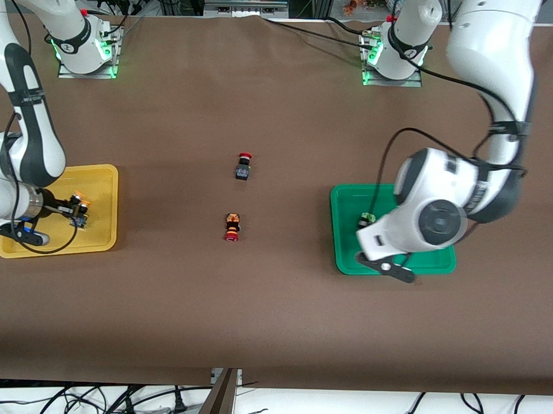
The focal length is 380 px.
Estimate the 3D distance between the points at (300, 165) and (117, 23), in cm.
81.9
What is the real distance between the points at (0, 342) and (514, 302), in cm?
137.9
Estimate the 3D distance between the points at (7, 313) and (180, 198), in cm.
55.6
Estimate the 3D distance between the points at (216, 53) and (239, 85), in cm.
15.3
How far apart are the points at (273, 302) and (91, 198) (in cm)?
60.9
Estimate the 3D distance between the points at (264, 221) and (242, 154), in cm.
21.9
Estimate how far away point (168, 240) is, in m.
1.08
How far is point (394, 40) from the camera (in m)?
1.14
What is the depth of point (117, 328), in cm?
100.1
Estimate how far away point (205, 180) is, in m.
1.13
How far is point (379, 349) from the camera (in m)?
0.98
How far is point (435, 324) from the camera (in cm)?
100.4
